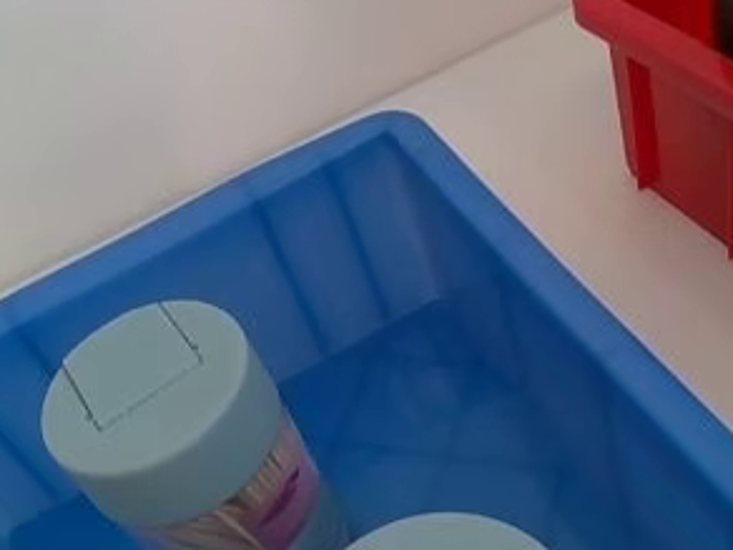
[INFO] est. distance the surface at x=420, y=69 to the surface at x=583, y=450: 22.2 cm
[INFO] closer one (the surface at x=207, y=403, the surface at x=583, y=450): the surface at x=207, y=403
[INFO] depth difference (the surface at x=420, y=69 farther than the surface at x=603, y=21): 12.9 cm
